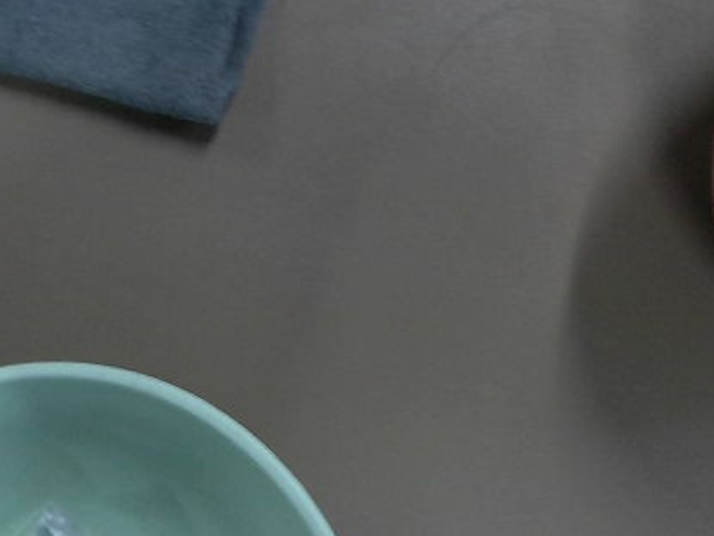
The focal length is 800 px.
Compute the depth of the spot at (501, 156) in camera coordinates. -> 315 millimeters
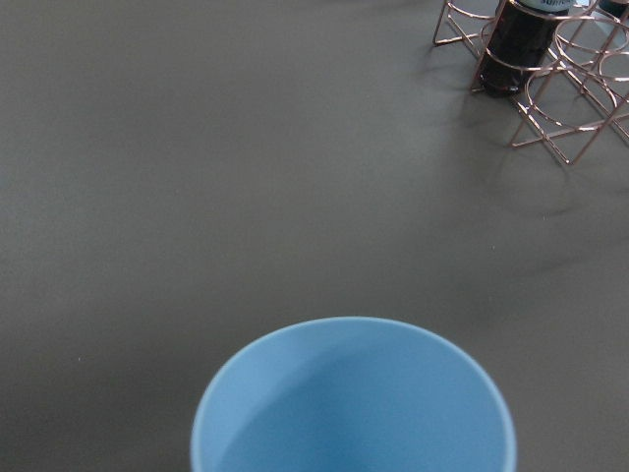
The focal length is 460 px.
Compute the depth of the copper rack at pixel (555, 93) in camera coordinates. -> 508 millimeters
